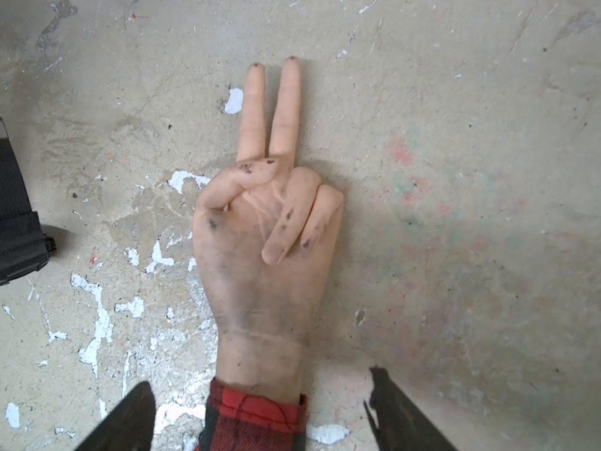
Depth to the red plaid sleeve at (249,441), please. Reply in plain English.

The red plaid sleeve at (249,441) has a depth from the camera of 0.130 m.

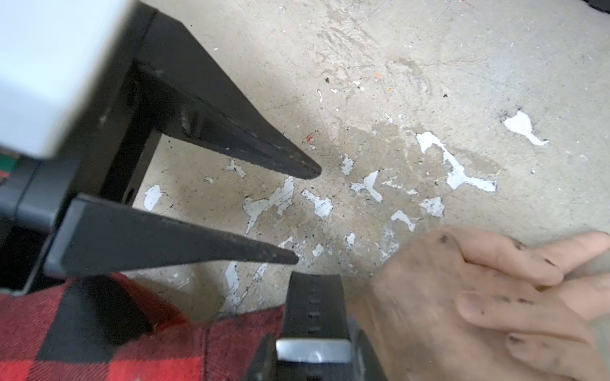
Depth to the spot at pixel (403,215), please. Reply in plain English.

The spot at pixel (403,215) has a depth from the camera of 0.202 m.

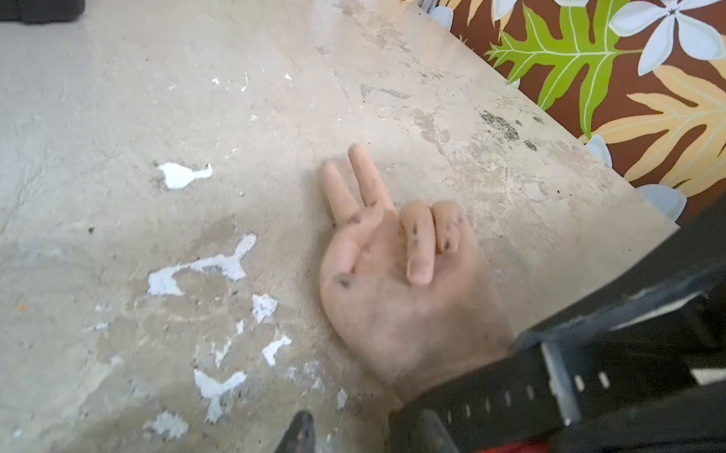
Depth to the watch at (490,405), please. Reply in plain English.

The watch at (490,405) has a depth from the camera of 0.109 m.

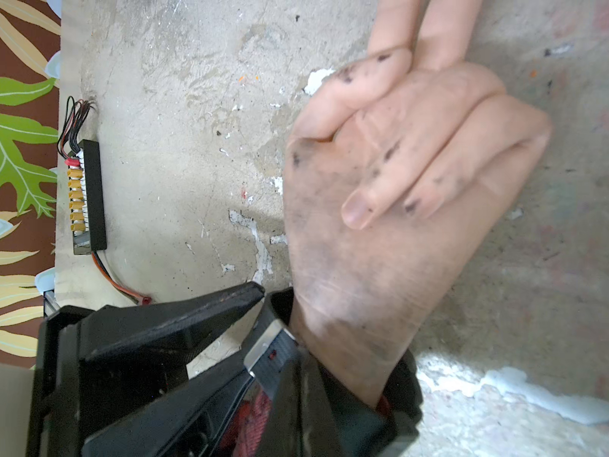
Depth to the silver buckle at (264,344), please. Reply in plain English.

The silver buckle at (264,344) has a depth from the camera of 0.104 m.

